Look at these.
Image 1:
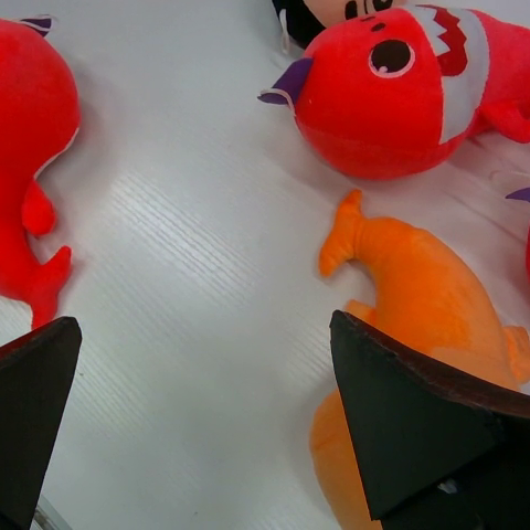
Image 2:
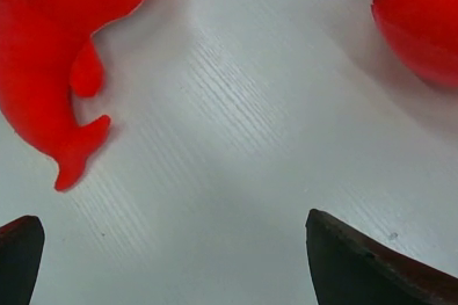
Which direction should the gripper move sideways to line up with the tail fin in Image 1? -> left
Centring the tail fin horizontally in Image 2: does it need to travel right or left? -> right
